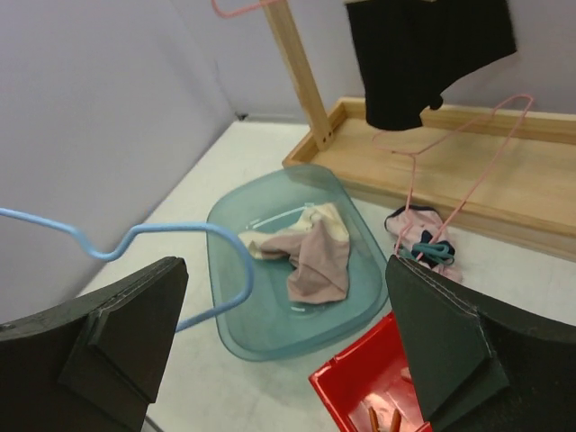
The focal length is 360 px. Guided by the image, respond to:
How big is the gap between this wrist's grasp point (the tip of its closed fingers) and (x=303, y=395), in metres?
0.40

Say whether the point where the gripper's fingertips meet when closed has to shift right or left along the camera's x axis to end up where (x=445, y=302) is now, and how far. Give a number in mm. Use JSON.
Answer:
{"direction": "right", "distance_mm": 45}

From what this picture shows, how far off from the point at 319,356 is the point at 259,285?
17.4 centimetres

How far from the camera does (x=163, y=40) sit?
866 millimetres

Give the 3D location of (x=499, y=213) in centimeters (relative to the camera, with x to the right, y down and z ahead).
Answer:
(29.4, -0.1, 48.3)

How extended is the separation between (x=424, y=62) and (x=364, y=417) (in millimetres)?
493

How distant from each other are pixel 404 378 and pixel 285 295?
0.736ft

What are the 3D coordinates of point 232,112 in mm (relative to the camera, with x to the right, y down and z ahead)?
(-163, -310, 1080)

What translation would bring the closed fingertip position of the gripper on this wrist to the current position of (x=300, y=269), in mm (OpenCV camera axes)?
(25, 65, 396)

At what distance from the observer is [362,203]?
26.04 inches

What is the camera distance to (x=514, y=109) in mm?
631

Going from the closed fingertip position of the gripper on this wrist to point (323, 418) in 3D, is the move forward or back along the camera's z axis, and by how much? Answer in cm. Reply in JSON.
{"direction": "forward", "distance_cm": 29.9}

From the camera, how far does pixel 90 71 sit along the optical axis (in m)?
0.75

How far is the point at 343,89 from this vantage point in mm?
816

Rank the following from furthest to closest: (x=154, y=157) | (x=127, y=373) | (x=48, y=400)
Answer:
(x=154, y=157) → (x=127, y=373) → (x=48, y=400)

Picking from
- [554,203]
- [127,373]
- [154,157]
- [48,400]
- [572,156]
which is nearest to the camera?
[48,400]

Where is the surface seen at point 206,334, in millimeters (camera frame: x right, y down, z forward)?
(-135, 203, 600)

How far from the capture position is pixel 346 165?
0.74 m

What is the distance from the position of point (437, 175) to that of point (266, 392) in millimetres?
460

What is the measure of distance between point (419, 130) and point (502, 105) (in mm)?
150

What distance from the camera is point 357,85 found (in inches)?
30.94

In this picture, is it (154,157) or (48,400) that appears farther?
(154,157)

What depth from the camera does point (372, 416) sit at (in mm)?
418

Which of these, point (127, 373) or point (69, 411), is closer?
point (69, 411)

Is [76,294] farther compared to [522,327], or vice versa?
[76,294]

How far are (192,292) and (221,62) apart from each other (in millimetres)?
618

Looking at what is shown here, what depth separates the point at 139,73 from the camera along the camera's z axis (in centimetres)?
83.4
